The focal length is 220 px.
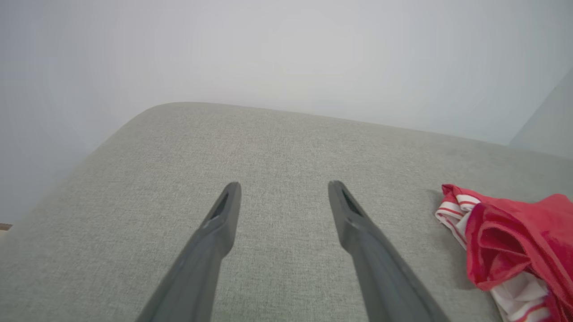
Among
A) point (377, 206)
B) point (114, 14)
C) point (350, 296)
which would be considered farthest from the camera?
point (114, 14)

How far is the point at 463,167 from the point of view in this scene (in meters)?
0.322

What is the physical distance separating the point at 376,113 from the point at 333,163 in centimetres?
39.2

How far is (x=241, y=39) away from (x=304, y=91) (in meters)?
0.198

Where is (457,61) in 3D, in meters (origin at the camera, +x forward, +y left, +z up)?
(0.530, -0.447, 0.237)

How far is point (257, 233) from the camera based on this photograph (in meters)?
0.210

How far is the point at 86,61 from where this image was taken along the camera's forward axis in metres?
0.508

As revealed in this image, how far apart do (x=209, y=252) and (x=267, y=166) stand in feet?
0.730

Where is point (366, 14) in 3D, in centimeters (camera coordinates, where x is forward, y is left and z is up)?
(46.5, -18.5, 30.7)

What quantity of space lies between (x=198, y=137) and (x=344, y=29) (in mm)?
408

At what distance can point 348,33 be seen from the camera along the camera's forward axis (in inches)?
19.54

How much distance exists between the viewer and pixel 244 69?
0.544 metres

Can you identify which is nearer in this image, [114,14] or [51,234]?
[51,234]

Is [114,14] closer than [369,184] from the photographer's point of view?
No

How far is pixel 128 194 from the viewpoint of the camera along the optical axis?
9.46 inches

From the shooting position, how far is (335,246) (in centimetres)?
20.6

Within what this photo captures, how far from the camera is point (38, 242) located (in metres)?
0.191

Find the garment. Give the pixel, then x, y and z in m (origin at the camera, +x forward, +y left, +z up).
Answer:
(515, 242), at (0.171, -0.199, -0.075)
